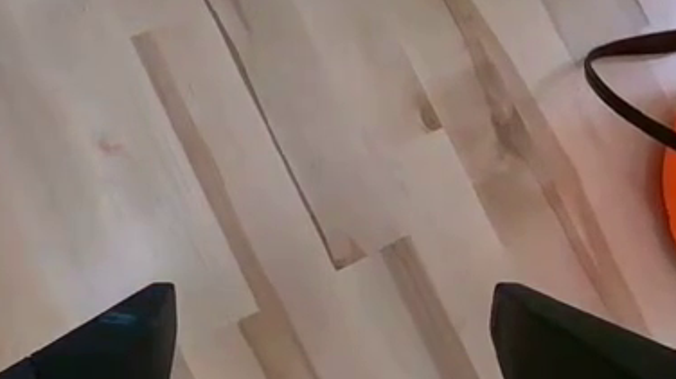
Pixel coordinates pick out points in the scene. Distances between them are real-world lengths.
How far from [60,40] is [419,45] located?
190mm

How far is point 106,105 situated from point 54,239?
73mm

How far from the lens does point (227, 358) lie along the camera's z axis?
286mm

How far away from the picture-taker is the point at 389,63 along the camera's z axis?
12.80 inches

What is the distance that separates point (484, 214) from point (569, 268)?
2.21 inches

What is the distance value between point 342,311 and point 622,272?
0.16m

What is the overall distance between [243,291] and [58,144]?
11.9 centimetres

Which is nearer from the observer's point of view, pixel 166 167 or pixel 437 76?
pixel 166 167

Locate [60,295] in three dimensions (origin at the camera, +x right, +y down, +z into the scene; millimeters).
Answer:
(-136, 52, 275)

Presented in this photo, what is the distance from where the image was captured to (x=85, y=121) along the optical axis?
289 mm

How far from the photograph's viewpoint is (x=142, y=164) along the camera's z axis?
29.2 cm

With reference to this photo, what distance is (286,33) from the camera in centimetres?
31.6

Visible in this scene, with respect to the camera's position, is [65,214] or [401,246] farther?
[401,246]

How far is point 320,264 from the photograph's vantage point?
302 millimetres

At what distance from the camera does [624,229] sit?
0.34m

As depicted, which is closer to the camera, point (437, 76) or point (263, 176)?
point (263, 176)

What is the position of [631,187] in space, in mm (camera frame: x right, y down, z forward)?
(165, -1, 342)

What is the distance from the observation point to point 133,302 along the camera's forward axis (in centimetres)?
9.4

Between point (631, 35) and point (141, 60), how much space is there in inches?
11.00

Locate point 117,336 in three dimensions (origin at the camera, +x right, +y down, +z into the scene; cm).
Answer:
(-3.1, 2.0, 7.8)

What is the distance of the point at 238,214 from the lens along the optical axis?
0.976 ft
